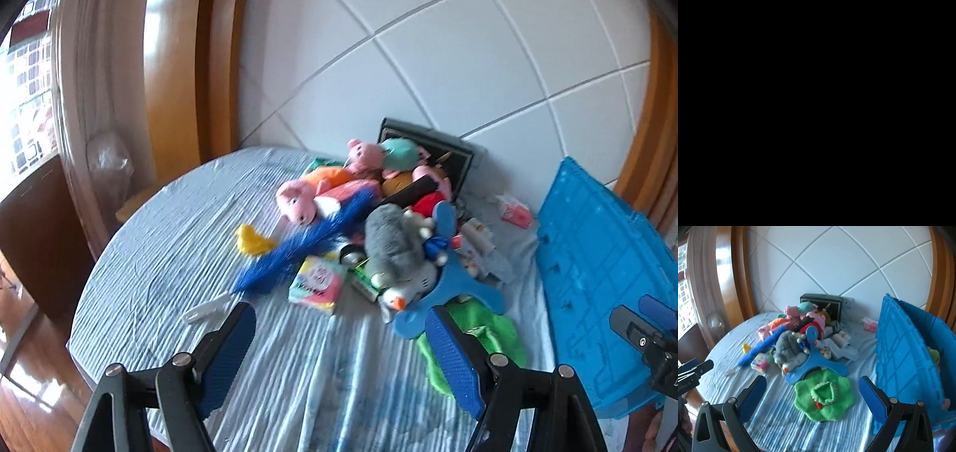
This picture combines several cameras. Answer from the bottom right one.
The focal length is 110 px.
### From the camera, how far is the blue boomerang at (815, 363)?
40.5 centimetres

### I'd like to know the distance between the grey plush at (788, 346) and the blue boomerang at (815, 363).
11.6 centimetres

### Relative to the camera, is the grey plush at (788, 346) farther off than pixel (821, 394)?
Yes

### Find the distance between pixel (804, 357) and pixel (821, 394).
15.3 centimetres

